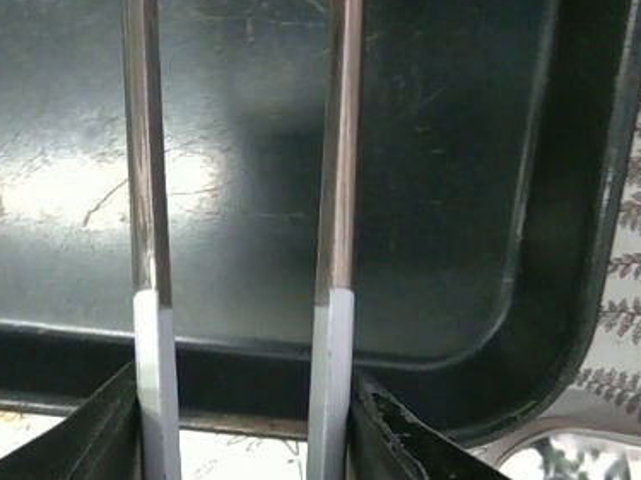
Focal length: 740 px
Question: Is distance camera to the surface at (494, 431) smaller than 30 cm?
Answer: Yes

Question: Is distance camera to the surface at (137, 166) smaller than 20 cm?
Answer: Yes

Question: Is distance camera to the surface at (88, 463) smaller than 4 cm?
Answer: No

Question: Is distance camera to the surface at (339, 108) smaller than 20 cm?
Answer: Yes

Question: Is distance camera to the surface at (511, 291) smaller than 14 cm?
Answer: No

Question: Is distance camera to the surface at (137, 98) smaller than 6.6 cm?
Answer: No

